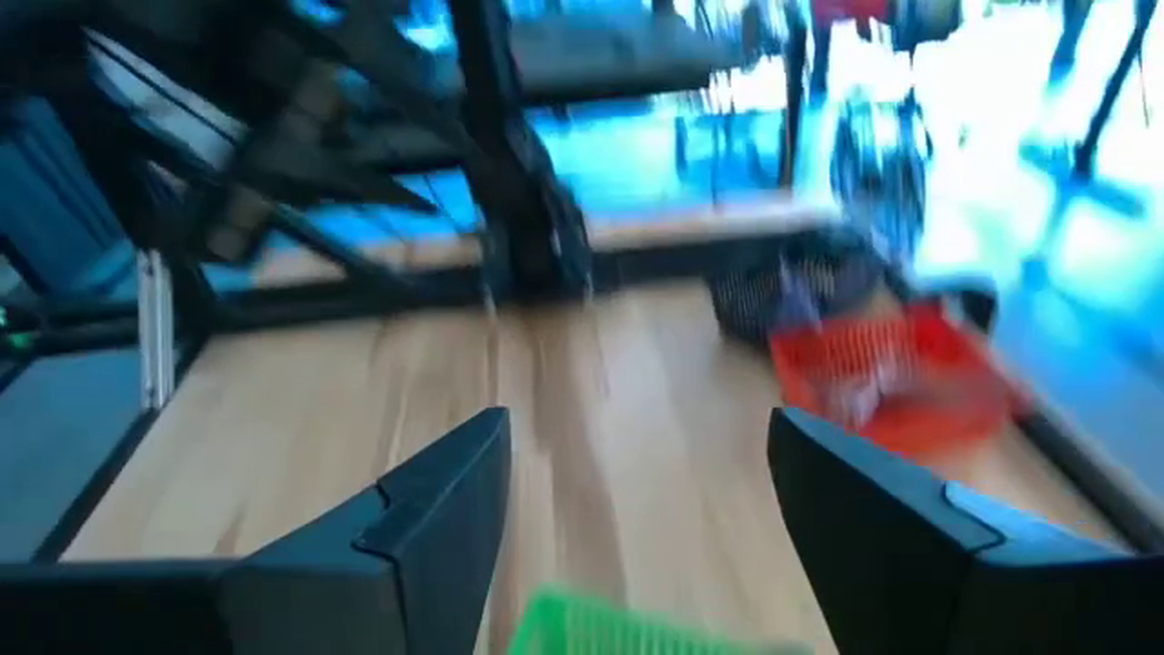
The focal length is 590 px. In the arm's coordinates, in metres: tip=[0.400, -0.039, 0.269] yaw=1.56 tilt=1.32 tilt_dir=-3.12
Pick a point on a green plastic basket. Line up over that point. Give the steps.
Green plastic basket: at (571, 624)
Going straight down, the gripper lands: below the image
Gap right in the image ~ -0.046 m
Gap up in the image ~ 0.091 m
Image right, in the arm's axes = (cos(yaw), sin(yaw)) = (cos(1.56), sin(1.56)) = (0.011, 1.000)
Image up, in the arm's axes = (-sin(yaw), cos(yaw)) = (-1.000, 0.011)
Move = gap right * image right + gap up * image up = -0.046 * (0.011, 1.000) + 0.091 * (-1.000, 0.011) = (-0.092, -0.045) m
New position = tip + move = (0.400, -0.039) + (-0.092, -0.045) = (0.308, -0.084) m
Distance to move = sqrt((-0.092)**2 + (-0.045)**2) = 0.102 m
Lined up already (within 0.02 m)? 0.102 >= 0.02, so no
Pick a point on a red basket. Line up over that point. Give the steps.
Red basket: at (923, 424)
Going straight down, the gripper lands: below the image
Gap right in the image ~ 0.198 m
Gap up in the image ~ 0.220 m
Image right, in the arm's axes = (cos(yaw), sin(yaw)) = (cos(1.56), sin(1.56)) = (0.011, 1.000)
Image up, in the arm's axes = (-sin(yaw), cos(yaw)) = (-1.000, 0.011)
Move = gap right * image right + gap up * image up = 0.198 * (0.011, 1.000) + 0.220 * (-1.000, 0.011) = (-0.218, 0.200) m
New position = tip + move = (0.400, -0.039) + (-0.218, 0.200) = (0.182, 0.161) m
Distance to move = sqrt((-0.218)**2 + 0.200**2) = 0.296 m
Lined up already (within 0.02 m)? 0.296 >= 0.02, so no
